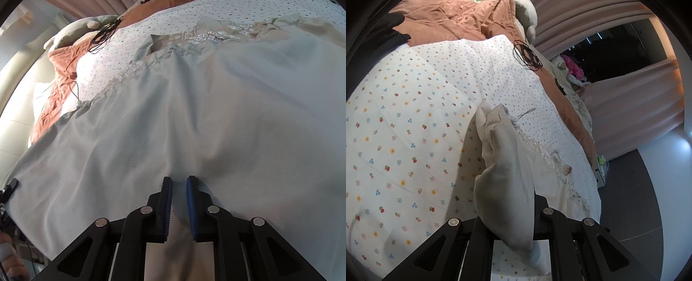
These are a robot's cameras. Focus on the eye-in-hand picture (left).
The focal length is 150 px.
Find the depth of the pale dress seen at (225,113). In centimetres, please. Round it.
12
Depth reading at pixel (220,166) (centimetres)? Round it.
10
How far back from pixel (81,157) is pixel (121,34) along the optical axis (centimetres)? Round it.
33
